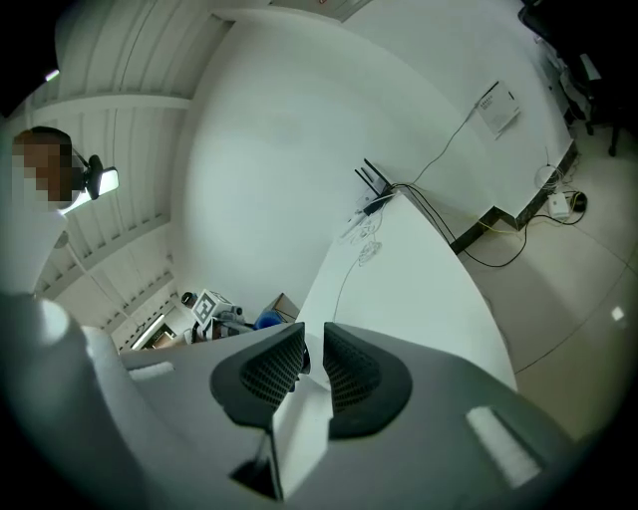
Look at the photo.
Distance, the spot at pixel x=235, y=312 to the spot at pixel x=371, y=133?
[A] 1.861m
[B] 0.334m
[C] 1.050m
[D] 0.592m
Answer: C
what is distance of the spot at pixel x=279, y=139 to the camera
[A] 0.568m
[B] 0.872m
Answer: B
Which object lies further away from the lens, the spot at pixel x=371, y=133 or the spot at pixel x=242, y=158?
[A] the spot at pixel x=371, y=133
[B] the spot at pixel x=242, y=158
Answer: B
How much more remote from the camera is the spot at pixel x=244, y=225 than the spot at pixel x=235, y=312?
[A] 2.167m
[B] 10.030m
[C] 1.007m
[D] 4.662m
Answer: C
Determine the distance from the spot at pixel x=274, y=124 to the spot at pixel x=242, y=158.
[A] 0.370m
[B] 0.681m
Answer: A
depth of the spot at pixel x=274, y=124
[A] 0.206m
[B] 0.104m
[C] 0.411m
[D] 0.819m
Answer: D
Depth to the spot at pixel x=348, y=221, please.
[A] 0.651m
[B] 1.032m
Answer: B
